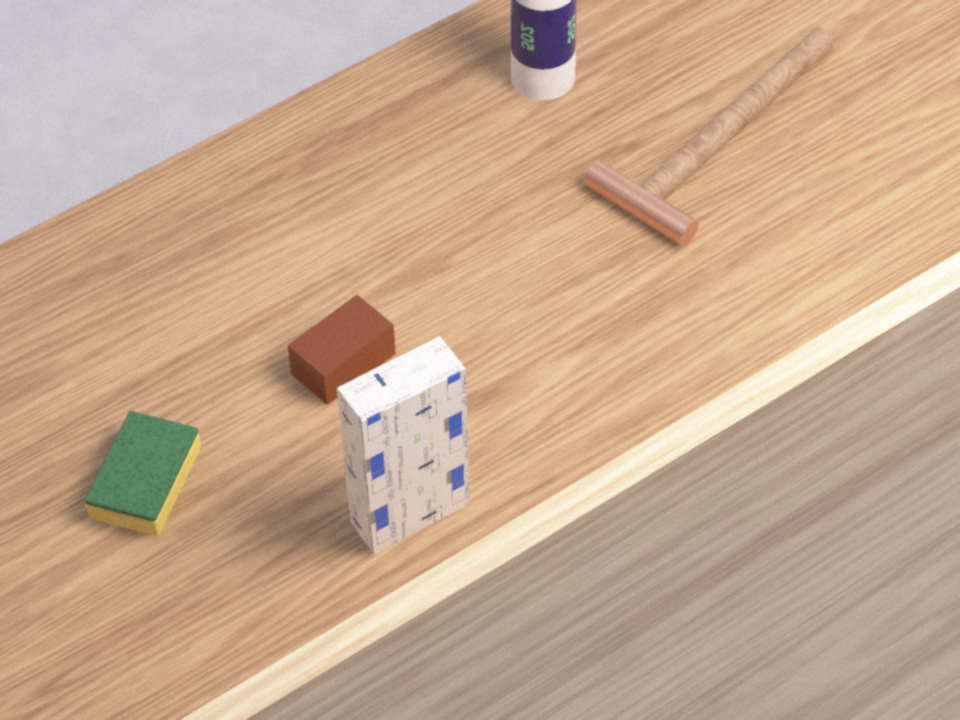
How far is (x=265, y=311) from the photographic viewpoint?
2.13 meters

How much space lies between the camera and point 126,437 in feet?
6.60

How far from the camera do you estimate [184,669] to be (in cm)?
190.9

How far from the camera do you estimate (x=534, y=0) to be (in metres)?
2.18

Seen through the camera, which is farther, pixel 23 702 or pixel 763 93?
pixel 763 93

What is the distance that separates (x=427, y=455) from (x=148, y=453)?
247 millimetres

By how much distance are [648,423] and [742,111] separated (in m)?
0.35

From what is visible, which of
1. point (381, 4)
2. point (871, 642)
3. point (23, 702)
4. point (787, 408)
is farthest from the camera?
point (381, 4)

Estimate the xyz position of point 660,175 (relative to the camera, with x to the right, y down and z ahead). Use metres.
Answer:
(0.161, -0.164, 2.184)

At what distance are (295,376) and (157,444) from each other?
141 mm

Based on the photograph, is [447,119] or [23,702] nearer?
[23,702]

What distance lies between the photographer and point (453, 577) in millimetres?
1344

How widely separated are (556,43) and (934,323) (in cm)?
81.5

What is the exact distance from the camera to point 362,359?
81.15 inches

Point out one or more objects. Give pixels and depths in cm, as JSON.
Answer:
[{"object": "sponge", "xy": [143, 473], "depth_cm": 199.1}, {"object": "hammer", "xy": [703, 146], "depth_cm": 220.6}]

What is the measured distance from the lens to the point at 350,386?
184.8 cm

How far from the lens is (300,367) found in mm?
2060

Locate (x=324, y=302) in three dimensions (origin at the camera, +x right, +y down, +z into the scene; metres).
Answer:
(-0.135, -0.050, 2.133)
